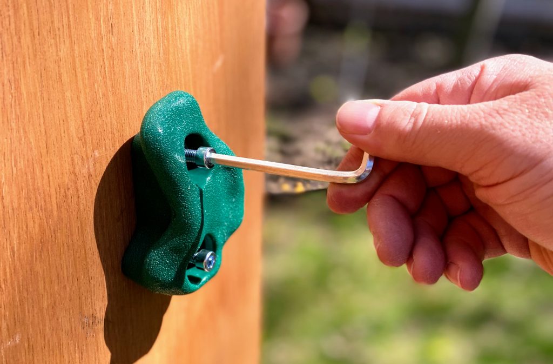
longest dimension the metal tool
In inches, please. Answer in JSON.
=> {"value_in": 3.4}
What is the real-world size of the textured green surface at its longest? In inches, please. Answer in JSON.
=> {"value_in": 3.6}
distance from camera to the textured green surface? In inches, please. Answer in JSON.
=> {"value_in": 14.0}
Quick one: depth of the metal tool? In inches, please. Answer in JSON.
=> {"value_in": 14.6}
